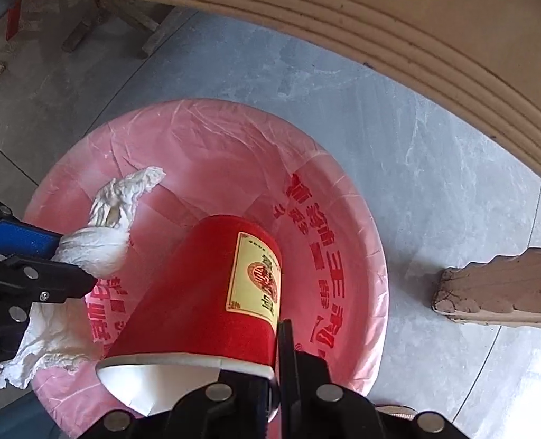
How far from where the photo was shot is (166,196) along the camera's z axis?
0.303 meters

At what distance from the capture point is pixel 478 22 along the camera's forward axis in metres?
0.069

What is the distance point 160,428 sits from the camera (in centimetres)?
6.7

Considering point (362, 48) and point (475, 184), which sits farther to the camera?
point (475, 184)

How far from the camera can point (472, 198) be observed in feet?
1.545

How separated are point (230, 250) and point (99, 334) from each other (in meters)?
0.207

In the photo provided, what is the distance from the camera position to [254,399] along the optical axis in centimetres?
7.6

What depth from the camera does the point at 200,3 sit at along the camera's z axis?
0.128 meters

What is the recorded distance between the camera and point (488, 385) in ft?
1.286

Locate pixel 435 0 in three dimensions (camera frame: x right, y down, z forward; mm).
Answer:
(48, -67, 71)

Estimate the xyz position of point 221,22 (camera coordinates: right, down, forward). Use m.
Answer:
(-0.100, -0.405, 0.570)

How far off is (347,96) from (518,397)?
0.618m

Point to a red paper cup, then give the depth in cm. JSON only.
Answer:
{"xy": [206, 293], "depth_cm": 10.6}

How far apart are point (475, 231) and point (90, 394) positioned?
1.818 ft

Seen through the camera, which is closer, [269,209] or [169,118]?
[169,118]

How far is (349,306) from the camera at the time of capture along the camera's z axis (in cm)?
20.1

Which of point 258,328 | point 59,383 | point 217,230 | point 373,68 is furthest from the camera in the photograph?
point 59,383

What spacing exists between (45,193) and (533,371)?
72.5 cm
